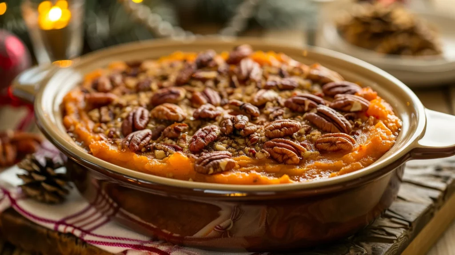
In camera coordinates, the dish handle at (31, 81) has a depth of 0.545 meters.
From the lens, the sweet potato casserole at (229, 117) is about 0.487 meters away.
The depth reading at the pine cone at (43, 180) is 0.516 meters.
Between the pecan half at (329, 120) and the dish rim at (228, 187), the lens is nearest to the dish rim.
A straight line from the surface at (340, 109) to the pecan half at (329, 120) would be 0.019 meters long.
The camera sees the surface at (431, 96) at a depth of 0.701 meters.
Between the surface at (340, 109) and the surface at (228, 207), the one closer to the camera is the surface at (228, 207).
